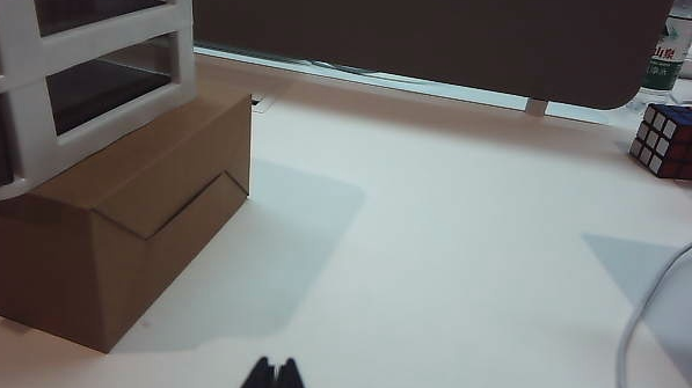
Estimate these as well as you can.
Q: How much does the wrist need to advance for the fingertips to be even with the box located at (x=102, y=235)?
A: I'd say 133 mm.
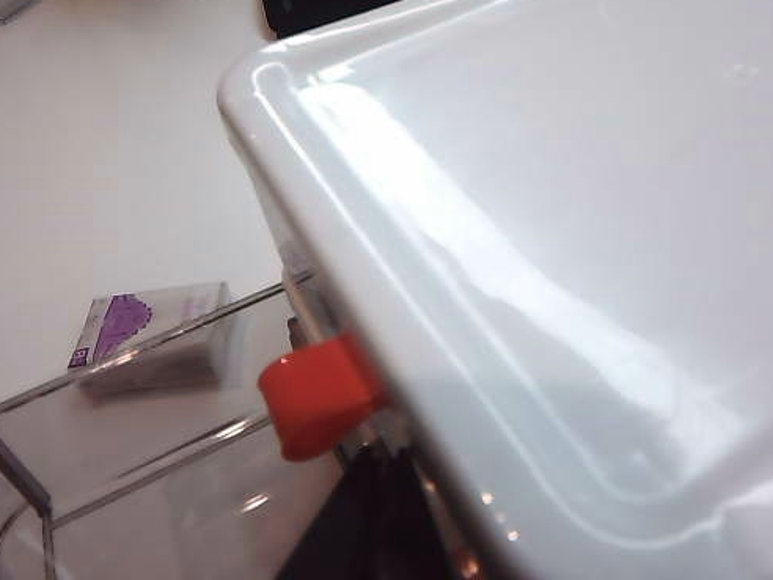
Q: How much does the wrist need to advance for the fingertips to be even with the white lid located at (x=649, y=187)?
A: I'd say 51 mm.
